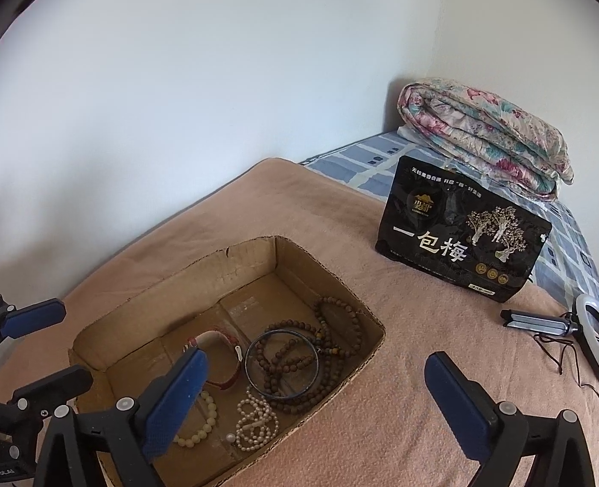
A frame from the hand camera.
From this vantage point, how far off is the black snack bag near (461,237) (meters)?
About 0.306m
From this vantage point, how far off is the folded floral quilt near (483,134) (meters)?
About 0.731m
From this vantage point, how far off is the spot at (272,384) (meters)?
About 0.213m
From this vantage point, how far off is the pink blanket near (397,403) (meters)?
About 0.208m
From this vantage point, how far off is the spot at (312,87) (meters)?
About 0.547m
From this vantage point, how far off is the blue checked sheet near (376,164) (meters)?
About 0.686m
